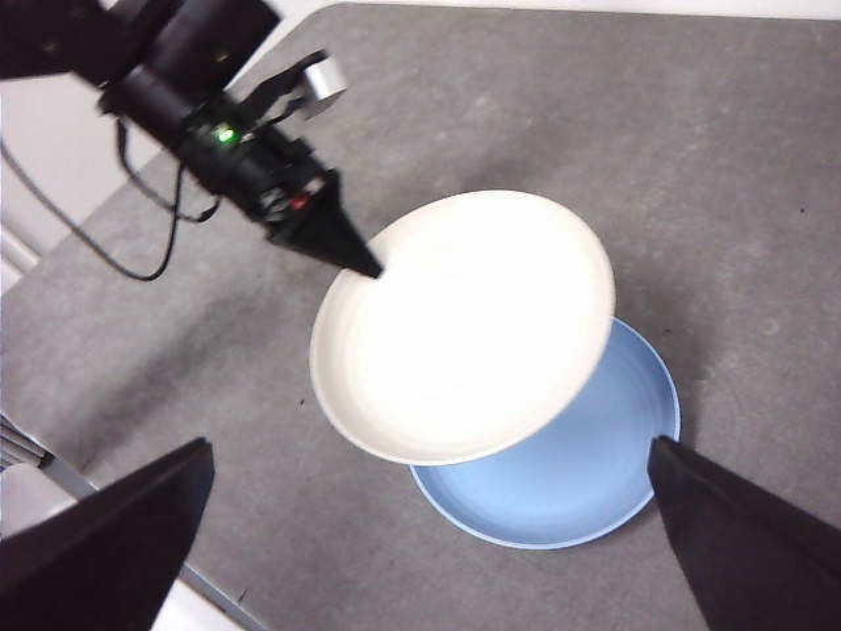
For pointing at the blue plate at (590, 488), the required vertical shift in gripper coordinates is down.
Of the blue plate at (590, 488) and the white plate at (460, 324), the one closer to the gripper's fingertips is the white plate.
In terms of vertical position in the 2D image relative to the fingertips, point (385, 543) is further down.
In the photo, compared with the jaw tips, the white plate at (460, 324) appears higher.
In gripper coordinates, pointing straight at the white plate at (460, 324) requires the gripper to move down.
